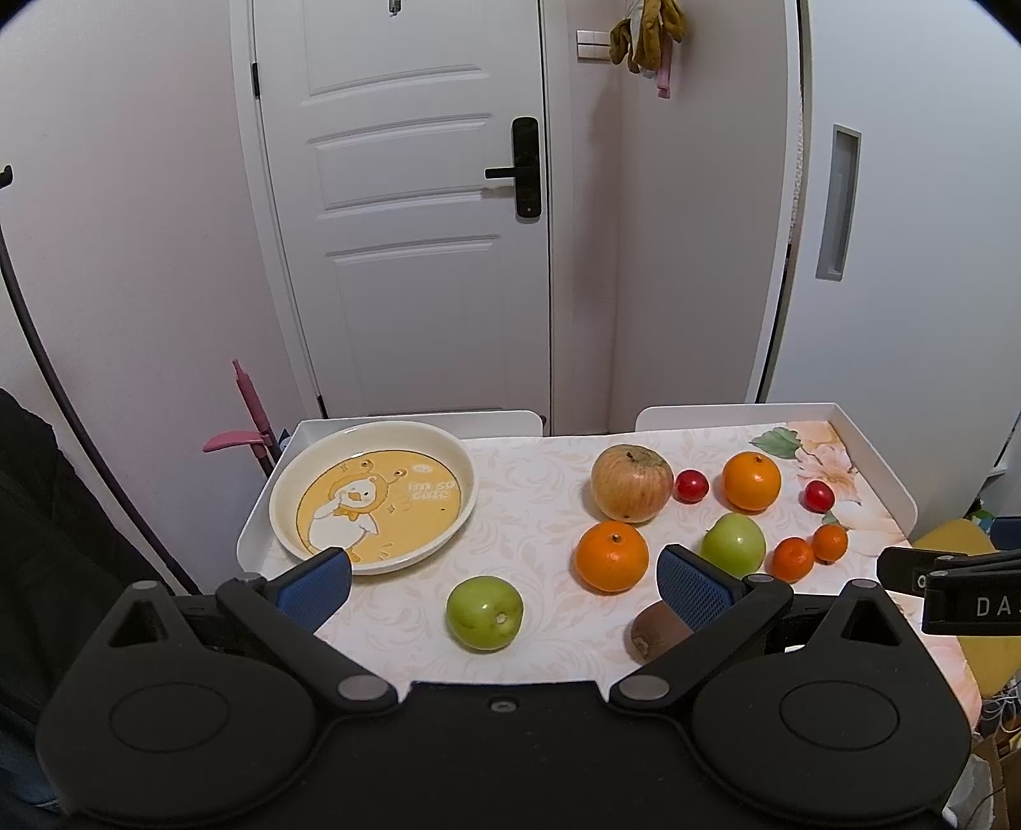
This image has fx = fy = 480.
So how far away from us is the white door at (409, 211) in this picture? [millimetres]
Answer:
1149mm
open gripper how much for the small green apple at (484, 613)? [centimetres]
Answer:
5.5cm
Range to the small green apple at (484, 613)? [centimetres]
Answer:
30.7cm
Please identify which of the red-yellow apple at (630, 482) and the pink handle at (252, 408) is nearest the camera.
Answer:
the red-yellow apple
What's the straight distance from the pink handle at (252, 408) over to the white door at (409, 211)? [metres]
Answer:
0.795m
